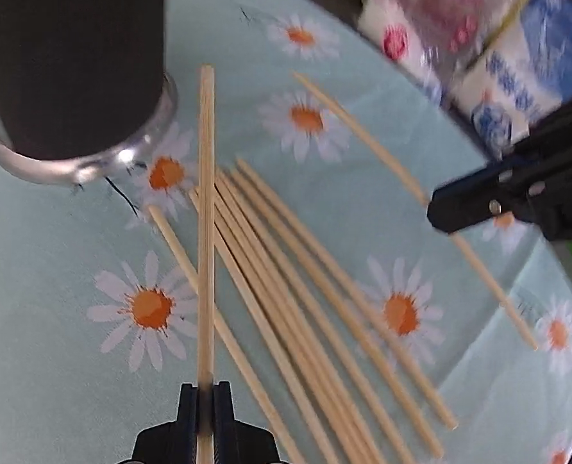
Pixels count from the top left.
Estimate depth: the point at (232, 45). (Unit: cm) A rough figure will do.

approximately 29 cm

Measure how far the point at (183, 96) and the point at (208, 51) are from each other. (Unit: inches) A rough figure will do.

approximately 2 in

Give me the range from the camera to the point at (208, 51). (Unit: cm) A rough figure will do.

approximately 28 cm

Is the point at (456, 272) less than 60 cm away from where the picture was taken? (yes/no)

yes

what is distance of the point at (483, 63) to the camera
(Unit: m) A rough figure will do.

approximately 0.26 m

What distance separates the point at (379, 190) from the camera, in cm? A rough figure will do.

approximately 26 cm

